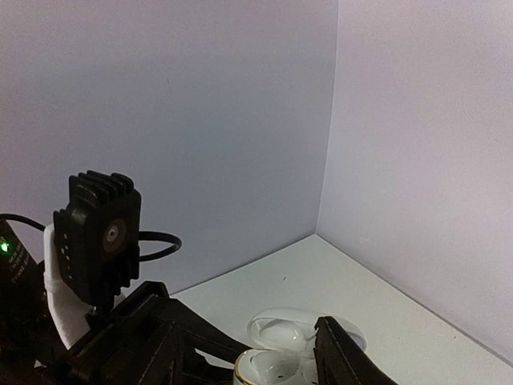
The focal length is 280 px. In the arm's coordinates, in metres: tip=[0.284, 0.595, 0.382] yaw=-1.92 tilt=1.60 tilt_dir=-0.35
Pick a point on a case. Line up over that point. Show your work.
Case: pixel (268, 370)
Where the gripper would land: (248, 357)
Offset right in the picture ≈ 0.008 m
Offset up in the picture ≈ -0.008 m
Picture right, in the arm's axes = (cos(yaw), sin(yaw)) = (cos(-1.92), sin(-1.92)) = (-0.342, -0.940)
Picture up, in the arm's axes = (-sin(yaw), cos(yaw)) = (0.940, -0.342)
Move = offset right * picture right + offset up * picture up = 0.008 * (-0.342, -0.940) + (-0.008) * (0.940, -0.342) = (-0.010, -0.005) m
Goal = tip + move = (0.284, 0.595) + (-0.010, -0.005) = (0.274, 0.590) m
Length of the move = sqrt((-0.010)^2 + (-0.005)^2) = 0.011 m
Lined up before the move (within 0.02 m)? 0.011 < 0.02, so yes
